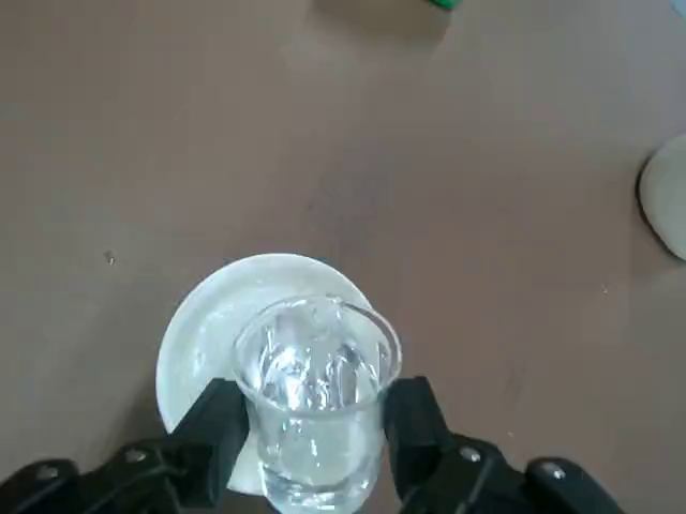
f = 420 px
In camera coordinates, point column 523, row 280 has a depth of 13.6 inches.
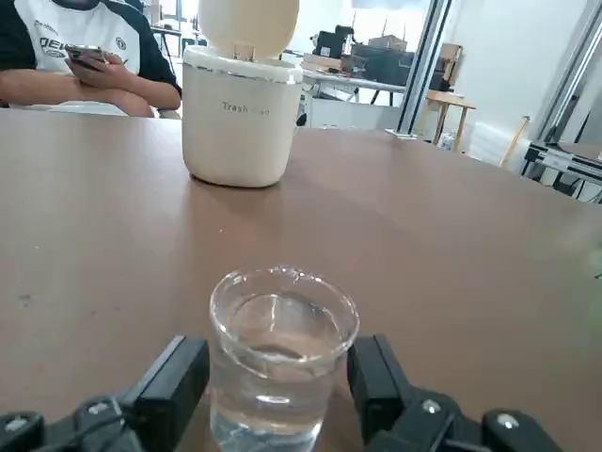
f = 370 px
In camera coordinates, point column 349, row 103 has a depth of 105.9 inches.
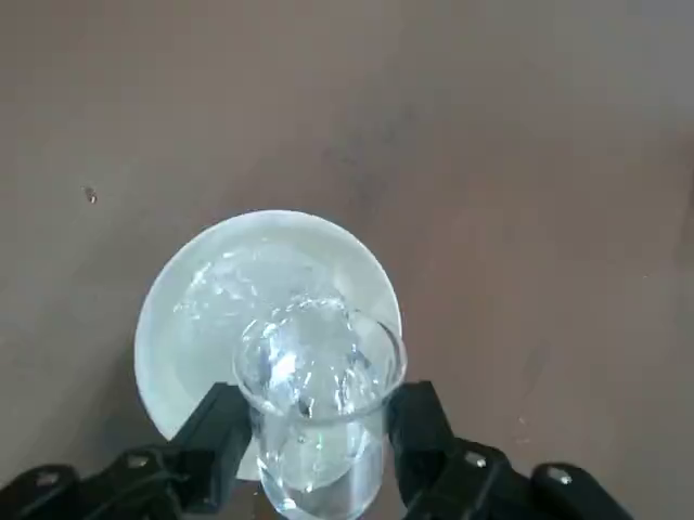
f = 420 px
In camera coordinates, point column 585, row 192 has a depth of 12.6 inches.
